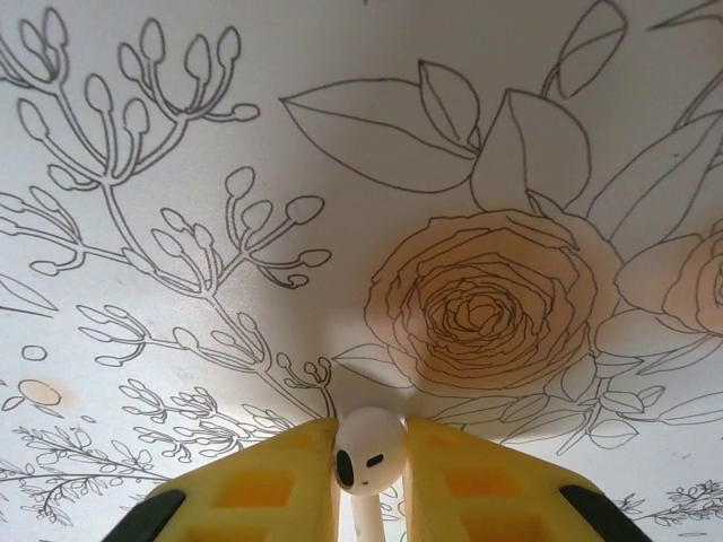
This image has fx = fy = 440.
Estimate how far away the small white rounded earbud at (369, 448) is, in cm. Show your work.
Physical span ≈ 1.6 cm
Opposite edges: (369, 407), (369, 495)
Apparent span = 495 − 407 = 88 px
Depth = focal length × physical span / apparent span = 440 × 1.6 / 88 = 8.0 cm
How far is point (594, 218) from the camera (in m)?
0.061
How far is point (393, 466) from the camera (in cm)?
8.2
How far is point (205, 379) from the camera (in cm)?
8.9
